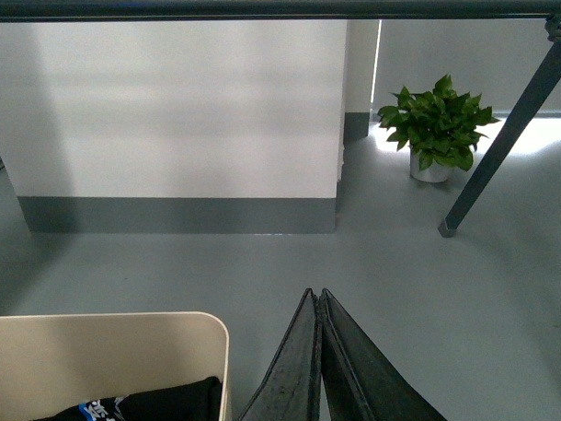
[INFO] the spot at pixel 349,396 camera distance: 70 mm
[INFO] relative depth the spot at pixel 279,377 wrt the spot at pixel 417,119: -1250 mm
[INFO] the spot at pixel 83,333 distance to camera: 434 mm
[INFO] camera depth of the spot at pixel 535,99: 686 mm
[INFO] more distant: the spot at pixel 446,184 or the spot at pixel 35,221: the spot at pixel 446,184
